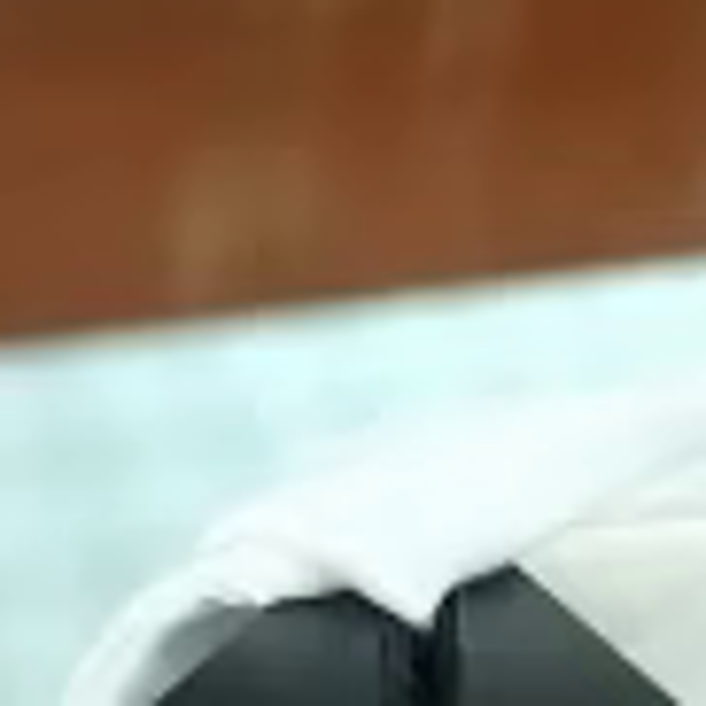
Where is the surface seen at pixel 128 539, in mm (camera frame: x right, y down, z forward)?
(-106, 88, 888)

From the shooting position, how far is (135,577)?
87.2cm

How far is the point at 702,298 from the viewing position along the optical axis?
3.523 feet

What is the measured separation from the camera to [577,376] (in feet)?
3.33

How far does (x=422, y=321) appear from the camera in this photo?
1029 mm

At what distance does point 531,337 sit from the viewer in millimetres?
1033

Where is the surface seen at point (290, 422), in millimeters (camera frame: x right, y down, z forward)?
(-32, 36, 961)

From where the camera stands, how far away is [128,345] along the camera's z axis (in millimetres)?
985

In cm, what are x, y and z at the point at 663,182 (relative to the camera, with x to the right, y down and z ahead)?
(28.0, -15.4, 166.7)

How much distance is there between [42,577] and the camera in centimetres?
86.5

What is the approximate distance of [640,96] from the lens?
5.770 ft

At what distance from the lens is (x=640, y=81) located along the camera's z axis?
5.822 feet
